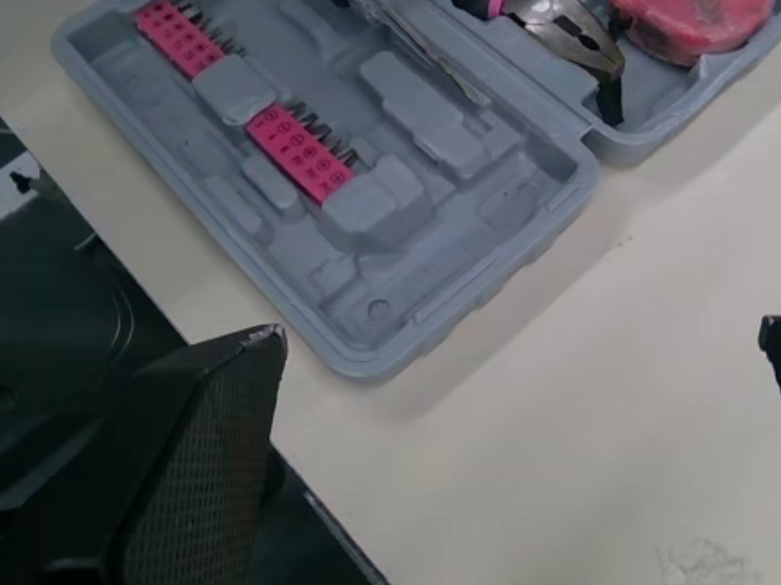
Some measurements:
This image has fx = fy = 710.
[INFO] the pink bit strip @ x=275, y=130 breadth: 1.7 cm
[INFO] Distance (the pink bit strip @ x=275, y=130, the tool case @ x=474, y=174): 7.9 cm
